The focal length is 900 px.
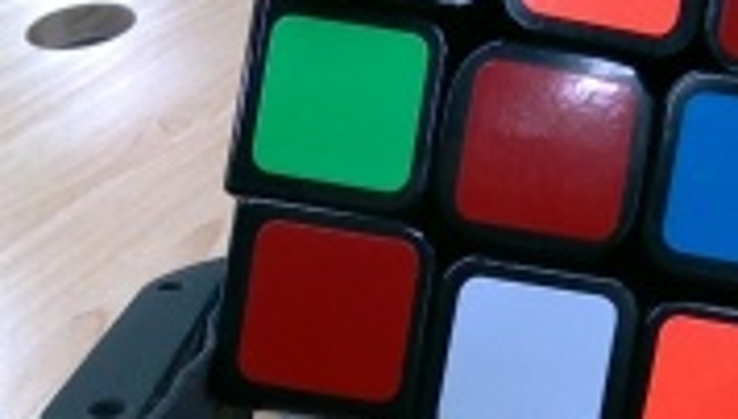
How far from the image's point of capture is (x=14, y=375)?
0.796ft

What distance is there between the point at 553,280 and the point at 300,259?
2.3cm

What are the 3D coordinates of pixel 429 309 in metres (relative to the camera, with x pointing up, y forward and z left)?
(-0.009, 0.080, -0.005)

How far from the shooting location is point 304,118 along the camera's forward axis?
8.3cm

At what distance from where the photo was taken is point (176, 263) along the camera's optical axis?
0.279 meters

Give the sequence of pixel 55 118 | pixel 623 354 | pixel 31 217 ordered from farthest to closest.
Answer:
1. pixel 55 118
2. pixel 31 217
3. pixel 623 354

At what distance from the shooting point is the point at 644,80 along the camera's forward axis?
3.27 inches

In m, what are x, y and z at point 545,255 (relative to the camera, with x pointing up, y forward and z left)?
(-0.004, 0.082, -0.016)

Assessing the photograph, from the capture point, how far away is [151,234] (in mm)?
292

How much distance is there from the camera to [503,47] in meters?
0.082

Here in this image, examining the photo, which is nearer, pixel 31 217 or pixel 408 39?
pixel 408 39

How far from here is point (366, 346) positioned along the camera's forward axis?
0.081 metres

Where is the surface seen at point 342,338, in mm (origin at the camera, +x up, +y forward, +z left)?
(-12, 81, 2)

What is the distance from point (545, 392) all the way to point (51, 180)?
0.276 m

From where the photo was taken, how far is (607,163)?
8.1cm

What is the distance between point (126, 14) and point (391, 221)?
38.5 centimetres

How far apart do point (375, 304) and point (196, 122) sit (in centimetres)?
27.8

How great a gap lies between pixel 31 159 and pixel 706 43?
295mm

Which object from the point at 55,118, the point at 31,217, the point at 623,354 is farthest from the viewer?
the point at 55,118

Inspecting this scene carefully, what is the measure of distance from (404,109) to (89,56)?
1.143ft

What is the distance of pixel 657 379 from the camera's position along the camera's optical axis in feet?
0.254

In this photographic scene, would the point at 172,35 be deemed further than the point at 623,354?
Yes
